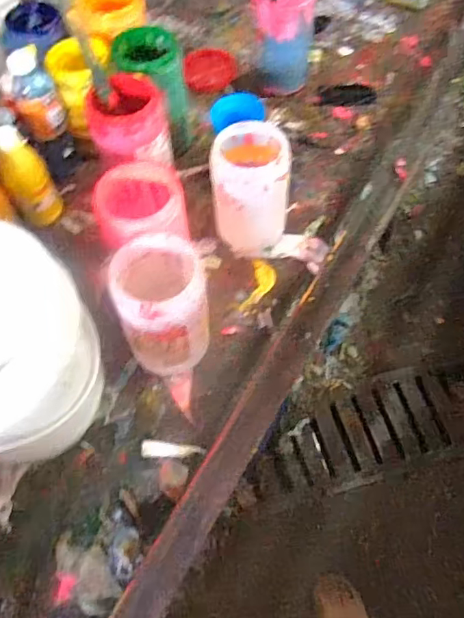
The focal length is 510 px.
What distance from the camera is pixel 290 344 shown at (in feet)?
2.093

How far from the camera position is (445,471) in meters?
1.489

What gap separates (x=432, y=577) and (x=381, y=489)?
24.9 centimetres

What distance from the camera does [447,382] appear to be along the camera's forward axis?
1636 mm

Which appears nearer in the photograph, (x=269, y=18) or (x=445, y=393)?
(x=269, y=18)

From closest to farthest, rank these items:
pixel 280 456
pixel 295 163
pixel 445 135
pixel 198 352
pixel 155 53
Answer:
pixel 198 352, pixel 155 53, pixel 295 163, pixel 280 456, pixel 445 135

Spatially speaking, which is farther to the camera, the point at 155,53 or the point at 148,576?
the point at 155,53

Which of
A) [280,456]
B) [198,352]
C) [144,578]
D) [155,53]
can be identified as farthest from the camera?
[280,456]

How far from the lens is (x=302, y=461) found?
150.3cm

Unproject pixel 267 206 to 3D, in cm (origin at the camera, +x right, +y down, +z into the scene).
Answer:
(4.4, -12.6, 62.7)

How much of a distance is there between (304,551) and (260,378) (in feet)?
3.237

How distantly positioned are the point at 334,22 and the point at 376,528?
4.176 ft

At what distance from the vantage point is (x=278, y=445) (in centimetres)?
150.8

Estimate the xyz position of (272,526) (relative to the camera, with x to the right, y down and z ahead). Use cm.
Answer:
(11.2, 59.8, 143.1)

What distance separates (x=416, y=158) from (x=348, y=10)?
1182mm

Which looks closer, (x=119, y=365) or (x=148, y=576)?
(x=148, y=576)

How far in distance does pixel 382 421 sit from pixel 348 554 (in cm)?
37.8

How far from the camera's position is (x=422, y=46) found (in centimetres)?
89.5

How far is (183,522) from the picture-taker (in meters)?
0.548

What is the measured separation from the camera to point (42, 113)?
0.681 meters

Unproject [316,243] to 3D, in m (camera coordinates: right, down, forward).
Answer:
(0.119, -0.093, 0.720)

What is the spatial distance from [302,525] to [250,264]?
1.011 meters

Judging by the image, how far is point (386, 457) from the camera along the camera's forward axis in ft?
4.946
